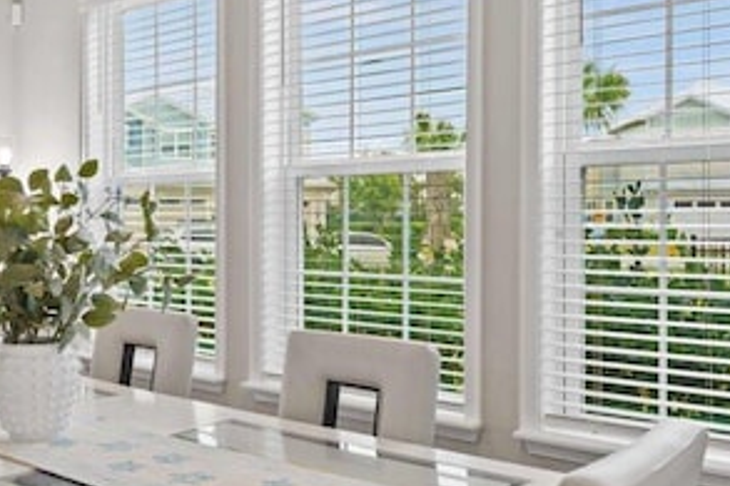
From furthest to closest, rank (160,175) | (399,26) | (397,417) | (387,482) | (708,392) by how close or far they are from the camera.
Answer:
(160,175) > (399,26) > (708,392) > (397,417) > (387,482)

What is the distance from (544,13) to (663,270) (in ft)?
2.74

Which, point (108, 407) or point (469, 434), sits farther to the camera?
point (469, 434)

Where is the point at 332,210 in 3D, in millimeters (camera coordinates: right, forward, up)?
(-132, 3355, 122)

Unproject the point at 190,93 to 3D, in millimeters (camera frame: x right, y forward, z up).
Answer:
(-761, 3776, 651)

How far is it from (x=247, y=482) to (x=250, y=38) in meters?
2.25

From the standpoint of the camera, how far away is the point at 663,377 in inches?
105

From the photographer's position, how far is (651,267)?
2.67 m

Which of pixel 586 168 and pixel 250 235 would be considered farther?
pixel 250 235

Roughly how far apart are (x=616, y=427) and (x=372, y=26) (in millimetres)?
1550

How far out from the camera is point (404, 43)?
313 centimetres

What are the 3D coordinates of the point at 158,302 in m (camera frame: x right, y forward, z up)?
(-0.91, 3.81, -0.26)

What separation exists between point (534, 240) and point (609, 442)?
0.62 meters

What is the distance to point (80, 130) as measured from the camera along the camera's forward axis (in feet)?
13.7

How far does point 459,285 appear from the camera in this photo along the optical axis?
3.03 metres

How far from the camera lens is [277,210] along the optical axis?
3.47 meters

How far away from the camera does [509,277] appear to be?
288cm

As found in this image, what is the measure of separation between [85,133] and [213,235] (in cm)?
100

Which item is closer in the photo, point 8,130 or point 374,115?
point 374,115

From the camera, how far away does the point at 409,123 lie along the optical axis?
3140 mm

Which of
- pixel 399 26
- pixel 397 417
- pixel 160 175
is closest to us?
pixel 397 417

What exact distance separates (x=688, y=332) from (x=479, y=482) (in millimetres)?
1125

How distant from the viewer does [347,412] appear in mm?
3092
